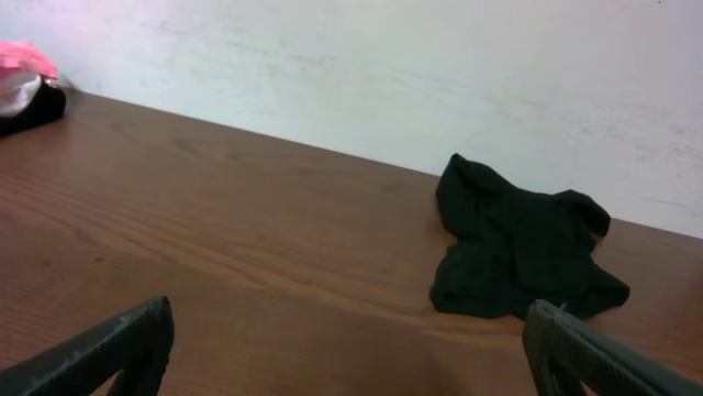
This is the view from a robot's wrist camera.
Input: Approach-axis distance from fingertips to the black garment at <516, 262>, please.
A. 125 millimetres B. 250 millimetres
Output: B.
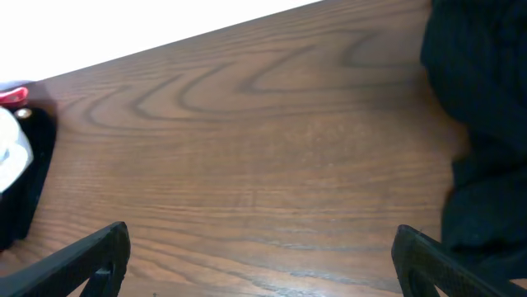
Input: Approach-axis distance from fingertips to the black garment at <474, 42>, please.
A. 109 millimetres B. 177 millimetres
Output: B.
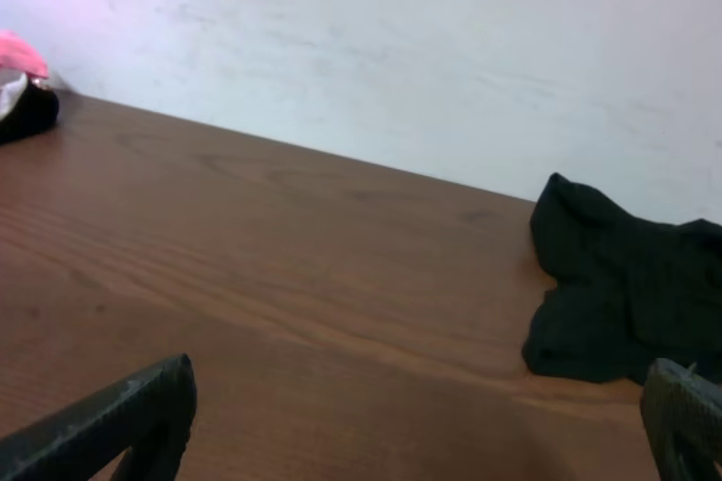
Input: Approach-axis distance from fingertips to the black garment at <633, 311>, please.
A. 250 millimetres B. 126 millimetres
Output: A.
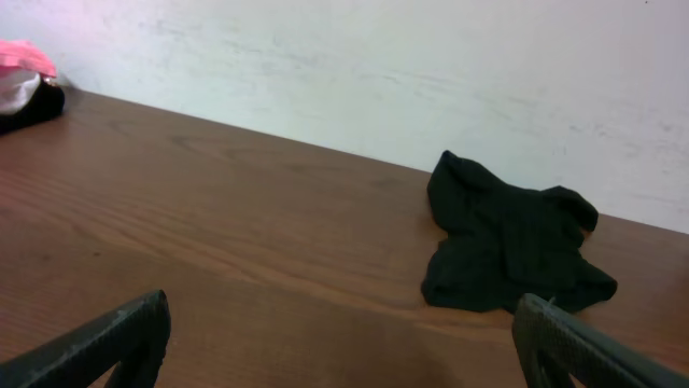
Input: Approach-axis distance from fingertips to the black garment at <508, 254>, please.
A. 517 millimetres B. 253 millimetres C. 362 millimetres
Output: B.
